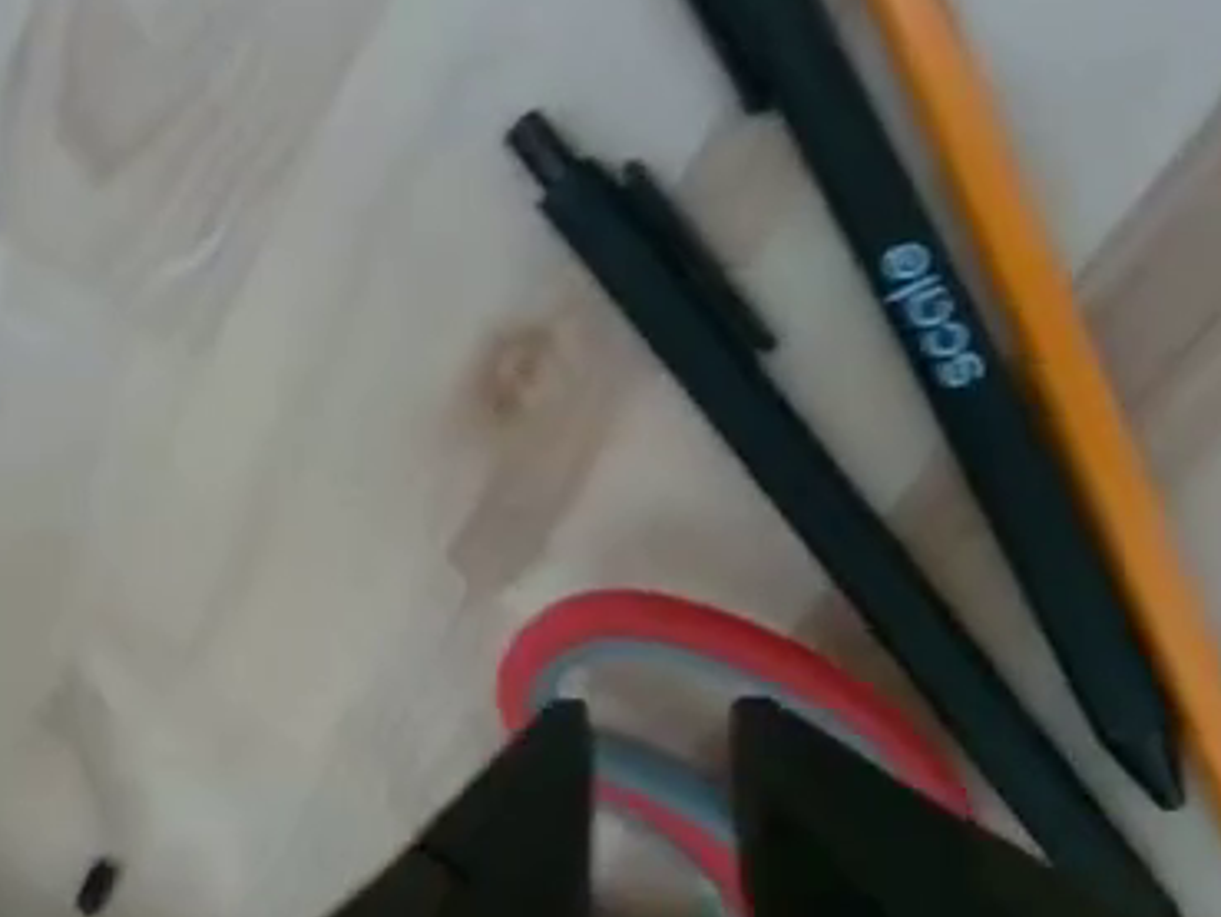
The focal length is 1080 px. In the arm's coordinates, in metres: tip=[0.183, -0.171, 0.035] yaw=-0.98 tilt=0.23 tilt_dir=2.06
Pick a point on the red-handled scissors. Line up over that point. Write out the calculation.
Red-handled scissors: at (613, 624)
Spot straight below the gripper: (698, 575)
Offset right in the image: about -0.012 m
Offset up in the image: about -0.007 m
Image right, in the arm's axes = (cos(yaw), sin(yaw)) = (cos(-0.98), sin(-0.98)) = (0.557, -0.830)
Image up, in the arm's axes = (-sin(yaw), cos(yaw)) = (0.830, 0.557)
Move = offset right * image right + offset up * image up = -0.012 * (0.557, -0.830) + (-0.007) * (0.830, 0.557) = (-0.012, 0.006) m
Target = tip + move = (0.183, -0.171) + (-0.012, 0.006) = (0.171, -0.165) m
Distance to move = sqrt((-0.012)^2 + 0.006^2) = 0.013 m
Lined up already (within 0.02 m)? 0.013 < 0.02, so yes
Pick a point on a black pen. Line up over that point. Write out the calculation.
Black pen: at (643, 253)
Spot straight below the gripper: (698, 575)
Offset right in the image: about -0.008 m
Offset up in the image: about 0.045 m
Image right, in the arm's axes = (cos(yaw), sin(yaw)) = (cos(-0.98), sin(-0.98)) = (0.557, -0.830)
Image up, in the arm's axes = (-sin(yaw), cos(yaw)) = (0.830, 0.557)
Move = offset right * image right + offset up * image up = -0.008 * (0.557, -0.830) + 0.045 * (0.830, 0.557) = (0.033, 0.032) m
Target = tip + move = (0.183, -0.171) + (0.033, 0.032) = (0.216, -0.139) m
Distance to move = sqrt(0.033^2 + 0.032^2) = 0.046 m
Lined up already (within 0.02 m)? 0.046 >= 0.02, so no
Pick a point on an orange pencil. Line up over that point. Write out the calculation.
Orange pencil: at (921, 34)
Spot straight below the gripper: (698, 575)
Offset right in the image: about 0.024 m
Offset up in the image: about 0.070 m
Image right, in the arm's axes = (cos(yaw), sin(yaw)) = (cos(-0.98), sin(-0.98)) = (0.557, -0.830)
Image up, in the arm's axes = (-sin(yaw), cos(yaw)) = (0.830, 0.557)
Move = offset right * image right + offset up * image up = 0.024 * (0.557, -0.830) + 0.070 * (0.830, 0.557) = (0.071, 0.019) m
Target = tip + move = (0.183, -0.171) + (0.071, 0.019) = (0.254, -0.152) m
Distance to move = sqrt(0.071^2 + 0.019^2) = 0.073 m
Lined up already (within 0.02 m)? 0.073 >= 0.02, so no
